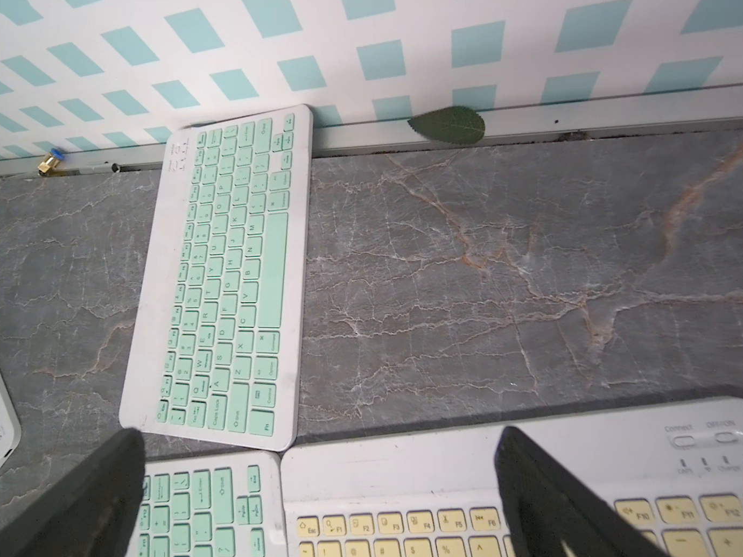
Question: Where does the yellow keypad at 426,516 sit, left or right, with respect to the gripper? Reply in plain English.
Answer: Measured against the claw, the yellow keypad at 426,516 lies right.

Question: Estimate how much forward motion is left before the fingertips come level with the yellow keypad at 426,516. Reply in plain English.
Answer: The along-axis distance from the fingertips to the yellow keypad at 426,516 works out to 0.056 metres.

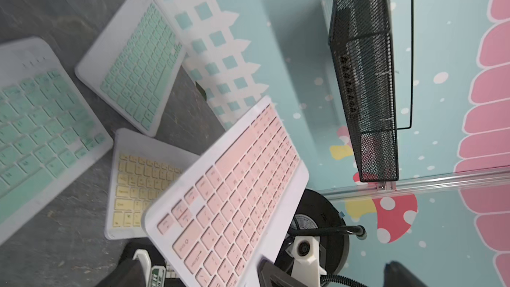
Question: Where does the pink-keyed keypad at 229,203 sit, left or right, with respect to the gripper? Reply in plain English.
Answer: Measured against the claw, the pink-keyed keypad at 229,203 lies left.

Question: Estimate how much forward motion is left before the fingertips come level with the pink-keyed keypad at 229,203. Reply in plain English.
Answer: The along-axis distance from the fingertips to the pink-keyed keypad at 229,203 works out to 0.138 metres.

